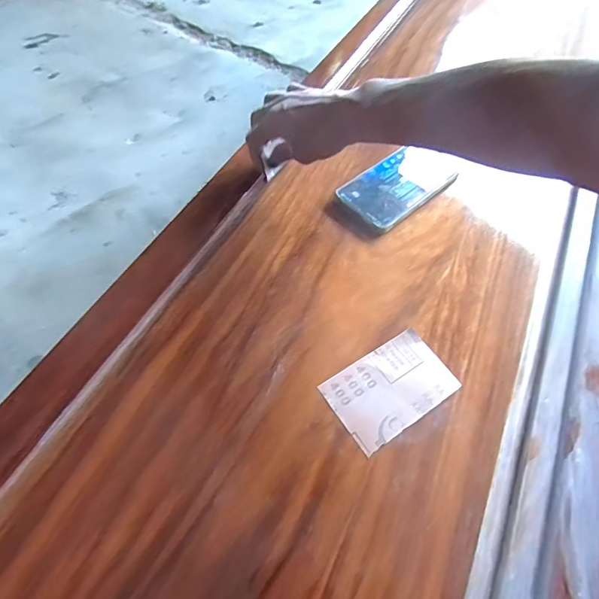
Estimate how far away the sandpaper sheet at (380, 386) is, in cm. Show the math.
Edge pixels: (341, 423), (434, 353)
Actual size across the view ≈ 10.5 cm
Size in the image = √((434 − 341)² + (423 − 353)²) = 116 px
Focal length ≈ 430 px
Depth = focal length × actual size / size in the image = 430 × 10.5 / 116 = 38.9 cm
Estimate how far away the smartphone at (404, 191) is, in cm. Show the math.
Edge pixels: (359, 219), (449, 155)
Actual size across the view ≈ 13.6 cm
Size in the image = √((449 − 359)² + (219 − 155)²) = 110 px
Depth = focal length × actual size / size in the image = 430 × 13.6 / 110 = 53.2 cm
